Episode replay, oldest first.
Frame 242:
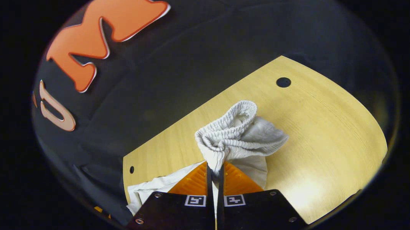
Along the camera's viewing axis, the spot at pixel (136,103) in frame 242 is forty-three centimetres out.
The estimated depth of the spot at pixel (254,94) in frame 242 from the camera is thirty-nine centimetres.
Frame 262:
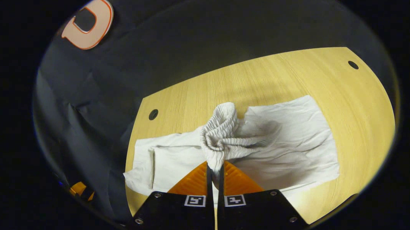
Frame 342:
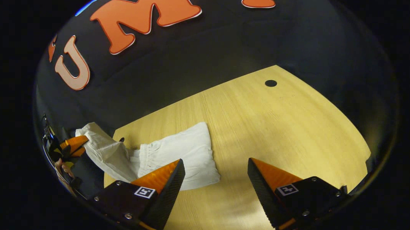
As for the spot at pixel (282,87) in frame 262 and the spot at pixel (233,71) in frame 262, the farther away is the spot at pixel (233,71) in frame 262.
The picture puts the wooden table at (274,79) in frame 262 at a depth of thirty-seven centimetres.
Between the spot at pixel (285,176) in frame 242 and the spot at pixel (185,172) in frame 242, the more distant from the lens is the spot at pixel (185,172) in frame 242.
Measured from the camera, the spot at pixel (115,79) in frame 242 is thirty-two centimetres away.
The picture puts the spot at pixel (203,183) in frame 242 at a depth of nine centimetres.
